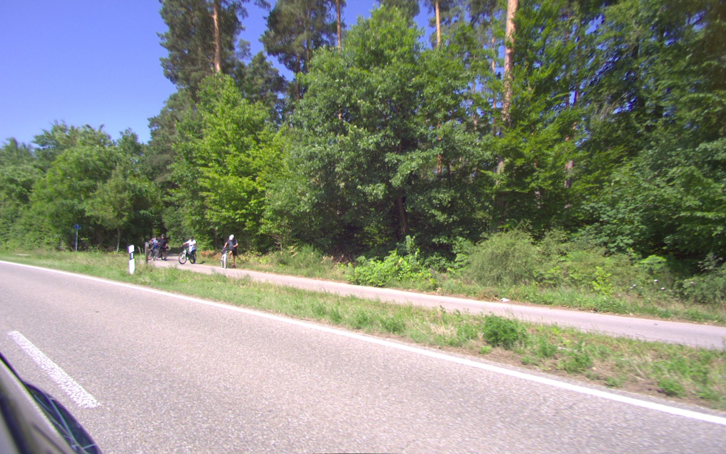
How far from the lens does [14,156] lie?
185 ft

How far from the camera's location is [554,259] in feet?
37.3

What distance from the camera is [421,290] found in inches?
478

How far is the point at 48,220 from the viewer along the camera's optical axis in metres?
30.9

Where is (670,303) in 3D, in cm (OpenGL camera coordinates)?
(750, -180, -903)

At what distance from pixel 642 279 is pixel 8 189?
175 ft

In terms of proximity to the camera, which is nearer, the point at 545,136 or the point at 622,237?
the point at 545,136

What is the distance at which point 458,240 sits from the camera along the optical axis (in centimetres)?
1454

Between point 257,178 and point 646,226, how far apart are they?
19041 mm

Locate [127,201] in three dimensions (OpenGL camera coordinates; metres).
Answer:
(-18.26, 1.84, -29.95)

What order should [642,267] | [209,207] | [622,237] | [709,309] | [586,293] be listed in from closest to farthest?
[709,309], [586,293], [642,267], [622,237], [209,207]

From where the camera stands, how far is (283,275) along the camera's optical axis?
56.0 ft

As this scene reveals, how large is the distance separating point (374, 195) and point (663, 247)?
1016cm

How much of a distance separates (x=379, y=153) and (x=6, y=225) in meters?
41.0

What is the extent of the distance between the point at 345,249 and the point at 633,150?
20.1 metres

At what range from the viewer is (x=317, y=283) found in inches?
578

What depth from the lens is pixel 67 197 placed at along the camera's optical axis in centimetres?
3112

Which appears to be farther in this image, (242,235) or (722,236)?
(242,235)

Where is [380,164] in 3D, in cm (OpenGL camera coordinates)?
(91, 233, -1484)

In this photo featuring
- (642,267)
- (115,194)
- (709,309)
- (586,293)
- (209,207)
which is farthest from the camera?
(115,194)

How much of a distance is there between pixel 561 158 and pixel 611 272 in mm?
4619

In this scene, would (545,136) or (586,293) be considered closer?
(586,293)

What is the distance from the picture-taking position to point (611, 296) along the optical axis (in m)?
9.61
